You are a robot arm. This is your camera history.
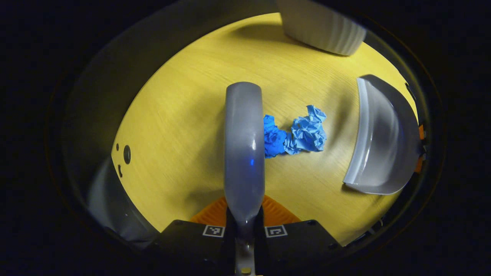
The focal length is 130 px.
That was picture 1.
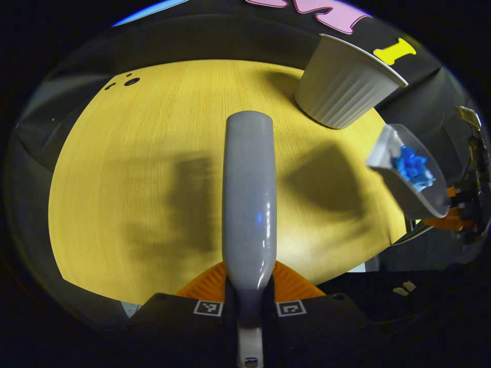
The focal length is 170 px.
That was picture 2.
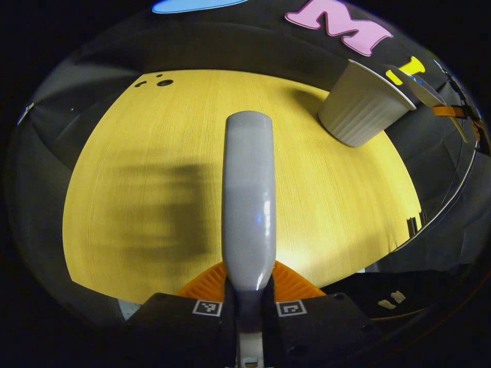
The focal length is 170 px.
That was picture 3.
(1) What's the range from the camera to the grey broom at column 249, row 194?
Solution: That's 0.105 m.
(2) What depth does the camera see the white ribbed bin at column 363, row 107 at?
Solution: Its depth is about 0.274 m.
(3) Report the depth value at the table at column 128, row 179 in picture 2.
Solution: 0.217 m.
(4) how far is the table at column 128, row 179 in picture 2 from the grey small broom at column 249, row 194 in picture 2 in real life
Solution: Estimated: 0.224 m.
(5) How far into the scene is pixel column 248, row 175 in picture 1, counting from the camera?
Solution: 0.097 m, roughly.
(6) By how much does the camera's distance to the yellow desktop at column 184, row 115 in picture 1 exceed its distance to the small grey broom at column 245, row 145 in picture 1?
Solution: It's 0.077 m deeper.
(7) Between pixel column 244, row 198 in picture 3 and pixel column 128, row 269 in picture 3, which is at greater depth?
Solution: That's pixel column 128, row 269 in picture 3.
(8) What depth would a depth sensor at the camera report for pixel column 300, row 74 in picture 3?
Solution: Roughly 0.526 m.
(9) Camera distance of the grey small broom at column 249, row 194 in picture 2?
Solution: It's 0.106 m away.
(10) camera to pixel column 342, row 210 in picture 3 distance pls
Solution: Roughly 0.309 m from the viewpoint.
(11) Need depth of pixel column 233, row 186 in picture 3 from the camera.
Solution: Close to 0.107 m.
